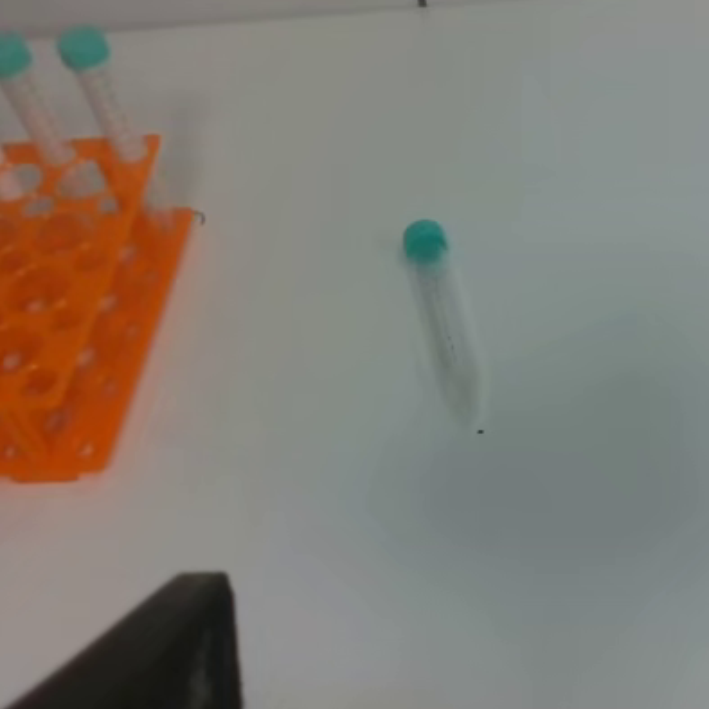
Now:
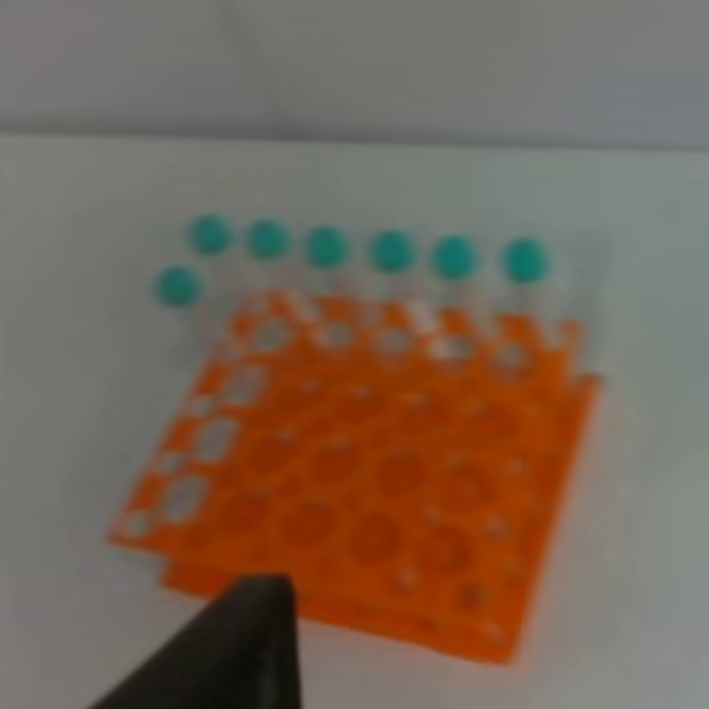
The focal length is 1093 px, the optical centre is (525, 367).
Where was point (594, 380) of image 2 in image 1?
[187, 213]
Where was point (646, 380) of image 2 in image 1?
[249, 206]
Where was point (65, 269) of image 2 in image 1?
out of view
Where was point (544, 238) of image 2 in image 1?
[130, 103]
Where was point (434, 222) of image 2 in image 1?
[6, 102]
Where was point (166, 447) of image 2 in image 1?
out of view
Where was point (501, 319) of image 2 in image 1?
[72, 140]
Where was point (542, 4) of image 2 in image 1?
out of view
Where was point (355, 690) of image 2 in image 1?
out of view
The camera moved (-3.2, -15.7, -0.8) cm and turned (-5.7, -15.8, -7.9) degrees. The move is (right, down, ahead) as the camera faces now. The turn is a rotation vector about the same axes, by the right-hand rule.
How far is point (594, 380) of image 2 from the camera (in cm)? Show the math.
Same point in image 1: (187, 213)
Lens distortion: small
Without the rotation = (187, 213) rotated by (5.7, 15.8, 7.9) degrees = (525, 85)
Parallax in y = 85 - 380 = -295 px
Pixels from centre = 85 - 367 = -282 px
Depth = (focal length * move down - pixels from centre * move ahead) / parallax = (1093 * (-15.7) - (-282) * (-0.8)) / (-295) = (-17160.1 - 225.6) / (-295) = -17385.7 / (-295) = 58.9 cm
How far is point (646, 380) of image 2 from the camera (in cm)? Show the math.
Same point in image 1: (249, 206)
Lens distortion: small
Without the rotation = (249, 206) rotated by (5.7, 15.8, 7.9) degrees = (585, 83)
Parallax in y = 83 - 380 = -297 px
Pixels from centre = 83 - 367 = -284 px
Depth = (focal length * move down - pixels from centre * move ahead) / parallax = (1093 * (-15.7) - (-284) * (-0.8)) / (-297) = (-17160.1 - 227.2) / (-297) = -17387.3 / (-297) = 58.5 cm
